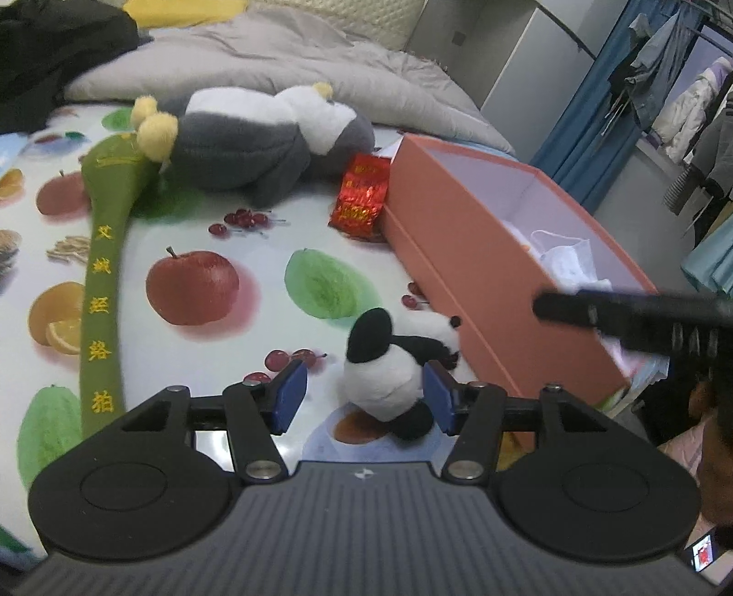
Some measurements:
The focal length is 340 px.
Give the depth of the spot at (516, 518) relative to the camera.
1.7 inches.
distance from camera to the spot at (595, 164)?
73.1 inches.
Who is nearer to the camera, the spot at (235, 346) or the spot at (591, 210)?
The spot at (235, 346).
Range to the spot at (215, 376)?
8.9 inches.
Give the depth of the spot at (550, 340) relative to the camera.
9.6 inches.
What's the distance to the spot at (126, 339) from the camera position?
8.4 inches.
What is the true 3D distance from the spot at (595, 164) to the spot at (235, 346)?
98.0 inches.
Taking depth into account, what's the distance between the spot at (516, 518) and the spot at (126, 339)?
10.6 inches.
